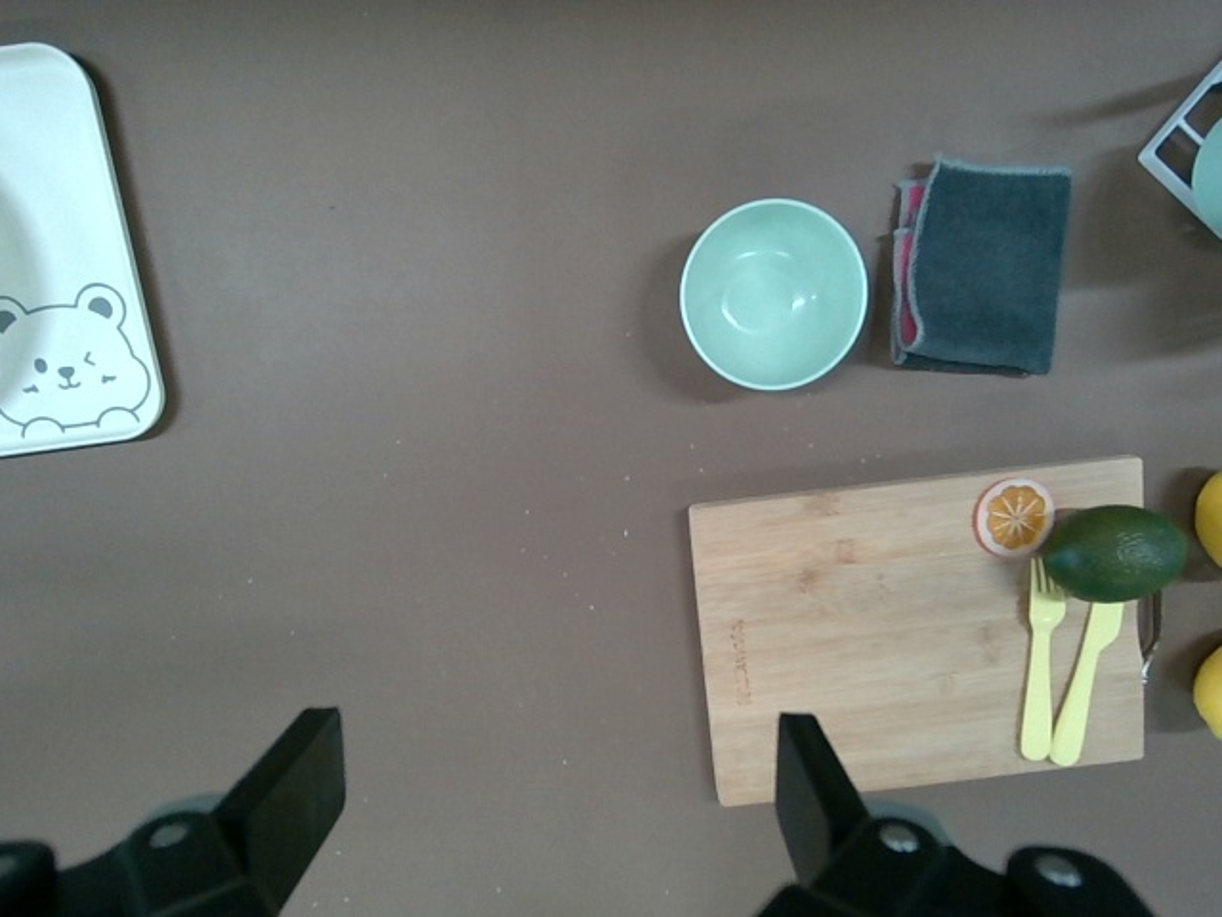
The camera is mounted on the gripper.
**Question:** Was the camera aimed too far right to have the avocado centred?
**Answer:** no

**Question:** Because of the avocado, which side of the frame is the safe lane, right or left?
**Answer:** left

